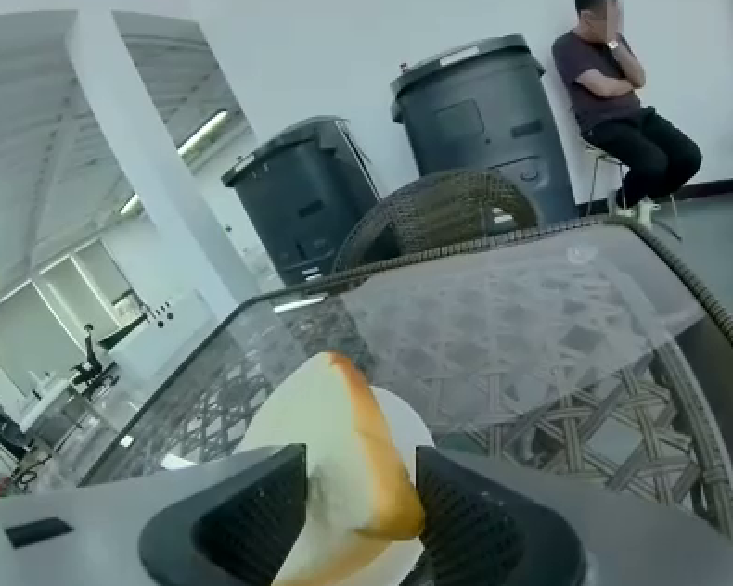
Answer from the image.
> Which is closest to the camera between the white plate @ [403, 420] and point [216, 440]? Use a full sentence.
The white plate @ [403, 420] and point [216, 440] differ in depth, and the closer of them is the white plate @ [403, 420].
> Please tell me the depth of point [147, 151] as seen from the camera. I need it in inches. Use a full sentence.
The camera is separated from point [147, 151] by 42.4 inches.
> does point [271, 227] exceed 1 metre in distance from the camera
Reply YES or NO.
YES
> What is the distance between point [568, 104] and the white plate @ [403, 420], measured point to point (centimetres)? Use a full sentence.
The distance separating point [568, 104] and the white plate @ [403, 420] is roughly 184.7 centimetres.
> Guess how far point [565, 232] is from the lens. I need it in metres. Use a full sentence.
Point [565, 232] appears at a camera distance of 0.282 metres.
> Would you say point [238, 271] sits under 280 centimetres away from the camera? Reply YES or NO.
YES
